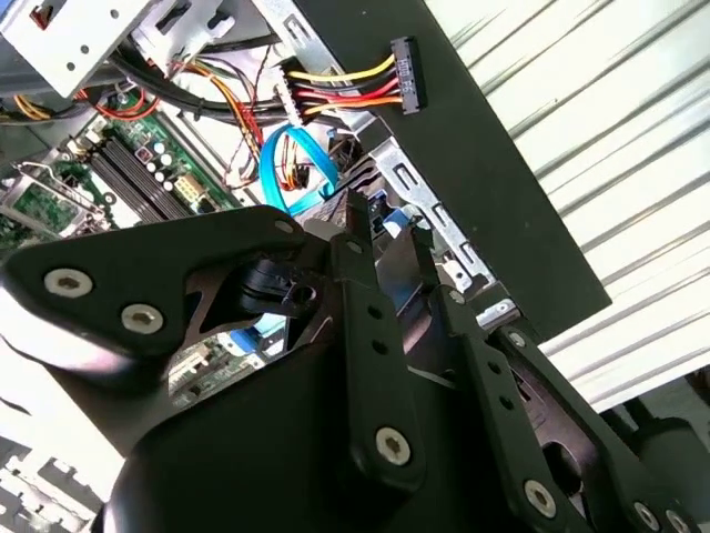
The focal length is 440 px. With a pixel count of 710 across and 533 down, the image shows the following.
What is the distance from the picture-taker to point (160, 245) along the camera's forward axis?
0.277ft

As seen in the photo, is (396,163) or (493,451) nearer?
(493,451)

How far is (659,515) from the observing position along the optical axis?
3.14 inches

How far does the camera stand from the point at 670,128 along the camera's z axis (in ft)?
1.055

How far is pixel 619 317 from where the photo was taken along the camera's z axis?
397mm

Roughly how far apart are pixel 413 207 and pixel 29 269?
157 mm

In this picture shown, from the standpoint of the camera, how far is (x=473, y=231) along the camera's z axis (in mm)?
188

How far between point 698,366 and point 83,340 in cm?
51.2

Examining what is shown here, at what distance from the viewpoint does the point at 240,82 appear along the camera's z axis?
31.6 cm

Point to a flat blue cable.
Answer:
(290, 167)

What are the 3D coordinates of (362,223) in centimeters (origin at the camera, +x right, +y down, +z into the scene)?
(0.3, -1.3, 13.9)

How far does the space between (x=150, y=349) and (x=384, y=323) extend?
44mm

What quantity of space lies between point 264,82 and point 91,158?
5.87 inches

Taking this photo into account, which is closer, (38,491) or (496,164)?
(496,164)

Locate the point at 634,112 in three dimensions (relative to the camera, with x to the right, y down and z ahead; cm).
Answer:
(20.6, -11.1, 31.9)

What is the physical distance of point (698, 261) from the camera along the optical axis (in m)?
0.366

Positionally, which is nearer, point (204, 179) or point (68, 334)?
point (68, 334)

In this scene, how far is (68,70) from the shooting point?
181mm
